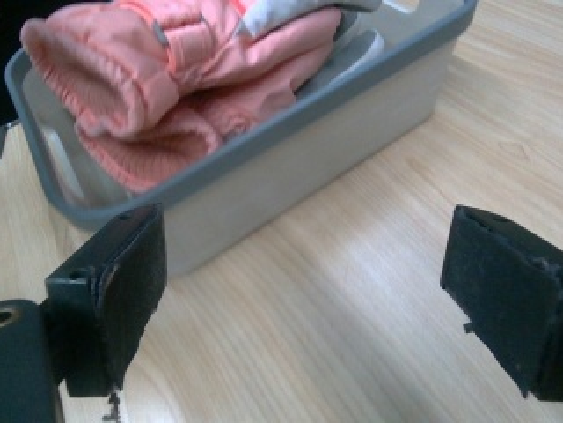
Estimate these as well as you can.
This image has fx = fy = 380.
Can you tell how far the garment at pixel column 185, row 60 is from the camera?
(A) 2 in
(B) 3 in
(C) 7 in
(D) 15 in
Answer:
C
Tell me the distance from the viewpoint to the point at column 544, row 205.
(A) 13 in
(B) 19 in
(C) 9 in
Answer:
C
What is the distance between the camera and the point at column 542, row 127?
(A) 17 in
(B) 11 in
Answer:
B
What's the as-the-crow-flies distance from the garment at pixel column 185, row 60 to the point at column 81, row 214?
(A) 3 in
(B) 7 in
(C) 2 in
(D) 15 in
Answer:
A
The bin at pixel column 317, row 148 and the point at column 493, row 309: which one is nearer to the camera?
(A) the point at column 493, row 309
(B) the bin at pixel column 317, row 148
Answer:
A
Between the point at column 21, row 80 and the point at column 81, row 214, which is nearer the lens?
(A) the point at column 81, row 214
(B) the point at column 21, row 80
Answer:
A
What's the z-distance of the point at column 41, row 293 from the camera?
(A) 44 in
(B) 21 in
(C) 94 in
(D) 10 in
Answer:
D
